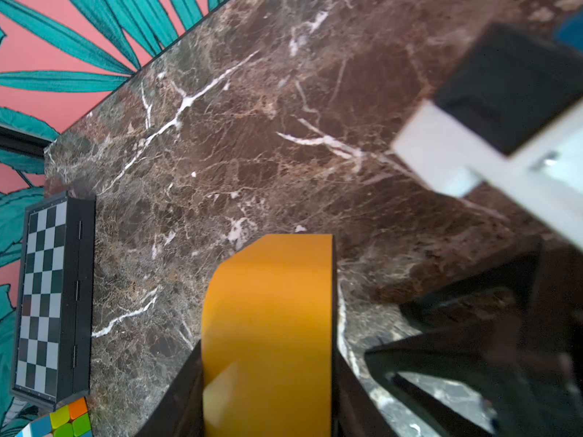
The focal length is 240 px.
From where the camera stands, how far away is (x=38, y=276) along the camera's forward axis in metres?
0.301

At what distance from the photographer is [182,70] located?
282 millimetres

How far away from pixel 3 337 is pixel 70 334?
199 millimetres

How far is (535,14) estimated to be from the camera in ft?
0.543

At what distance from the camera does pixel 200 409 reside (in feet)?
0.234

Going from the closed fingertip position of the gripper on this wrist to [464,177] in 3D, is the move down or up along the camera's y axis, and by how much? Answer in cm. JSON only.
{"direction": "up", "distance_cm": 6.1}

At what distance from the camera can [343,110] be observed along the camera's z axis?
205 mm

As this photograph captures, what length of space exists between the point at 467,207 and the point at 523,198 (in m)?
0.096

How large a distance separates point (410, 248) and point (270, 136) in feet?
0.476

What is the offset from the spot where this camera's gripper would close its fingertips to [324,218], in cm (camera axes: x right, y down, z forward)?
(3.6, -4.8, 10.6)

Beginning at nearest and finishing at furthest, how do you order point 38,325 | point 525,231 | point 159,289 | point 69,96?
1. point 525,231
2. point 159,289
3. point 38,325
4. point 69,96

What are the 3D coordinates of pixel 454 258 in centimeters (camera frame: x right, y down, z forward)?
(10.2, 2.4, 16.9)

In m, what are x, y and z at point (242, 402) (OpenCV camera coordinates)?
(-0.014, 0.049, 0.070)

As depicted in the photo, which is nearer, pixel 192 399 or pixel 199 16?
pixel 192 399

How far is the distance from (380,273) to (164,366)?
9.31 inches

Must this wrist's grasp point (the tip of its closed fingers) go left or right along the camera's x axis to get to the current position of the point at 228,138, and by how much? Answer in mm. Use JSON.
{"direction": "left", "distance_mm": 56}

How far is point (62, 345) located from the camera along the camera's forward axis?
271 mm

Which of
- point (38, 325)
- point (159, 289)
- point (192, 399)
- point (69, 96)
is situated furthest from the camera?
point (69, 96)

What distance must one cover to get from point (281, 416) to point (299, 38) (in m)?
0.261

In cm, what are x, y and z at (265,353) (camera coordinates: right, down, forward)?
(-0.8, 3.5, 7.0)

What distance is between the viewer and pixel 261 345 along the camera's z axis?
0.070 m

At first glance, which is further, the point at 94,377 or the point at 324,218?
the point at 94,377

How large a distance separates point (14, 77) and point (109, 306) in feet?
1.109

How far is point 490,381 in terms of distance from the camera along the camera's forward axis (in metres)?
0.082

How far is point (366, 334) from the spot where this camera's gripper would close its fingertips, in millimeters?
111

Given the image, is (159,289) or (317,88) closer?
(317,88)

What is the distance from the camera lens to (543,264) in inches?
4.30
